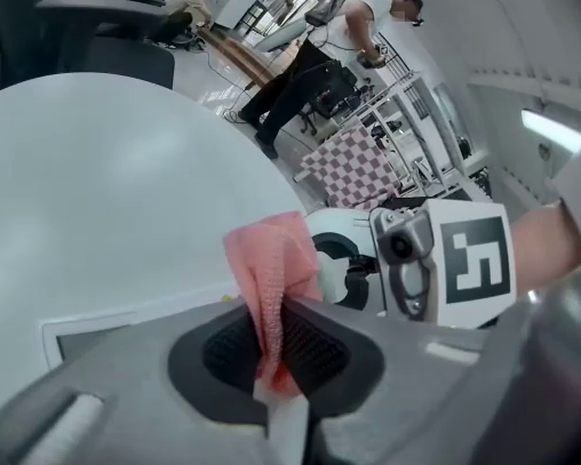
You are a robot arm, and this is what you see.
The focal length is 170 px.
Prompt: What is the depth value of the surface at (x=169, y=123)?
Response: 141 millimeters

Prompt: Is it the surface at (x=257, y=297) or the surface at (x=307, y=123) that's closer to the camera?
Response: the surface at (x=257, y=297)

Prompt: From the camera, how far is the surface at (x=252, y=91)?
Response: 1792 millimeters

Prompt: the depth at the surface at (x=169, y=167)?
Response: 133 millimeters

Prompt: What distance is there between the surface at (x=297, y=120) and the surface at (x=257, y=297)?
Response: 2925 millimeters

Prompt: From where this photo was taken, how far away is the surface at (x=297, y=120)?
Response: 2398 millimeters

